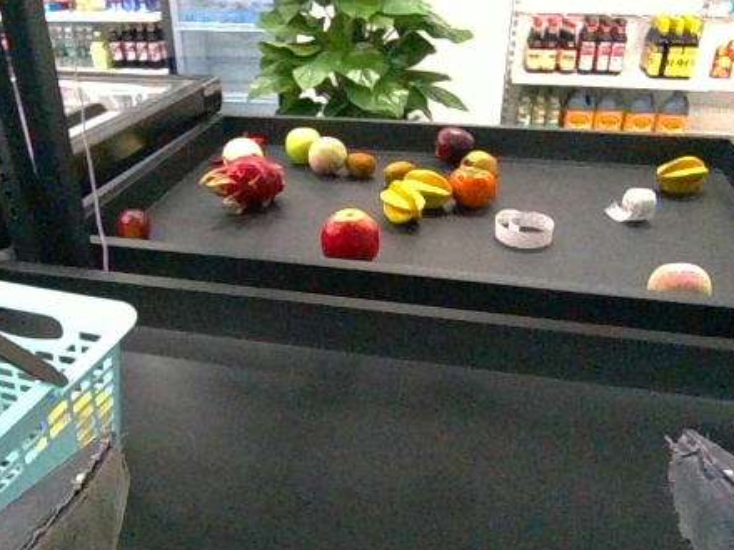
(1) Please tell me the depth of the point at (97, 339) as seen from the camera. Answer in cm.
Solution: 55.4 centimeters.
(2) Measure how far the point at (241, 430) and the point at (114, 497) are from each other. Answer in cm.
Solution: 63.2 centimeters.
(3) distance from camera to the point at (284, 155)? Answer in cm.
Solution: 147.4 centimeters.
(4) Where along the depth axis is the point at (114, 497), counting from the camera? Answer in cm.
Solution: 9.0 centimeters.
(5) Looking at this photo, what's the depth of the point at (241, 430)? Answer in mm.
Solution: 699 millimeters.
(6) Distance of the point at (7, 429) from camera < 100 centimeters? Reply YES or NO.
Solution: YES.
